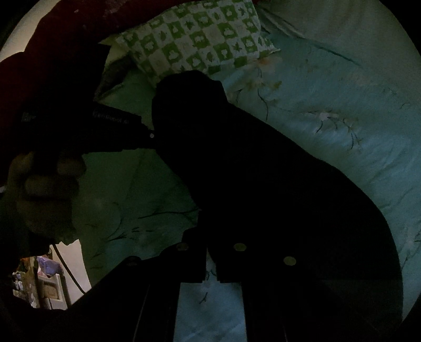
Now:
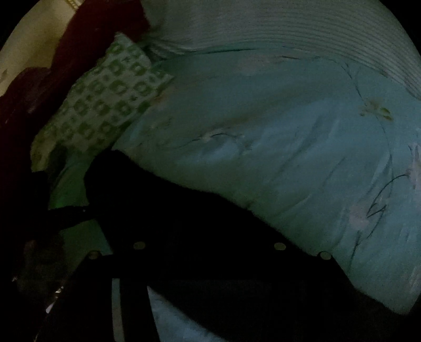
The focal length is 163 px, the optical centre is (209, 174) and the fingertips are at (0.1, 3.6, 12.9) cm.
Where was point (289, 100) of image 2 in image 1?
[388, 123]
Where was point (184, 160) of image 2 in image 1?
[298, 125]
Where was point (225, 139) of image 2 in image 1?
[342, 126]
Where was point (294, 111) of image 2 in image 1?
[391, 134]
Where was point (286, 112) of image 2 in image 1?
[386, 131]
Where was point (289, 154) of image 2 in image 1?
[384, 165]
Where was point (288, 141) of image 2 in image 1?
[385, 155]
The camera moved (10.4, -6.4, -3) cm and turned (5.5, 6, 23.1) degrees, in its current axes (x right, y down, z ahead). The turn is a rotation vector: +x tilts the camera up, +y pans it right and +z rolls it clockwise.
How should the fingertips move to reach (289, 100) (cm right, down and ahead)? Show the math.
Same point in image 1: (388, 123)
Lens distortion: too large to triangulate
Depth ≈ 18.6 cm
Right of the camera ≈ 10.9 cm
Down from the camera ≈ -10.0 cm
Offset = (right, down, depth) - fingertips = (10.9, -10.0, 18.6) - (0.1, 3.6, 12.9) = (10.8, -13.6, 5.7) cm
Between the fingers? no
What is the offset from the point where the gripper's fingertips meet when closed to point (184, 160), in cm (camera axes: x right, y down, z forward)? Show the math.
Same point in image 1: (298, 125)
Lens distortion: too large to triangulate
Depth ≈ 23.8 cm
Right of the camera = (x - centre x) * depth / focal length = (184 - 209) * 23.8 / 163 = -3.7 cm
Down from the camera = (y - centre y) * depth / focal length = (160 - 174) * 23.8 / 163 = -2.0 cm
Offset = (right, down, depth) - fingertips = (-3.7, -2.0, 23.8) - (0.1, 3.6, 12.9) = (-3.8, -5.6, 10.9) cm
Between the fingers? no
